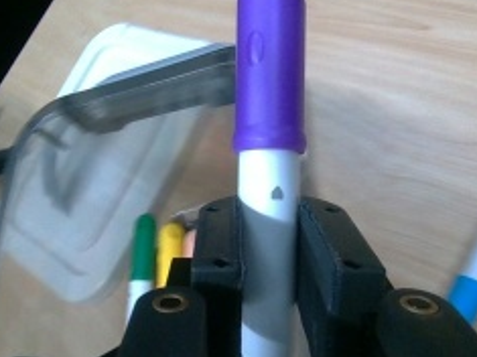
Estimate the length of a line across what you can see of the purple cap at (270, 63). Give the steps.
Physical span ≈ 1.5 cm
Opposite edges: (238, 63), (303, 63)
Apparent span = 303 - 238 = 65 px
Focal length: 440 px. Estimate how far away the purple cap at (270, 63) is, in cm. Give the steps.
Distance = focal length × physical span / apparent span = 440 × 1.5 / 65 = 10.2 cm
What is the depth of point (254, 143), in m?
0.103
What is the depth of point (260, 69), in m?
0.101
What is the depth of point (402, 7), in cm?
30.7
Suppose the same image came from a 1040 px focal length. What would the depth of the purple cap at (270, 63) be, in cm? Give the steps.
Distance = focal length × physical span / apparent span = 1040 × 1.5 / 65 = 24.0 cm
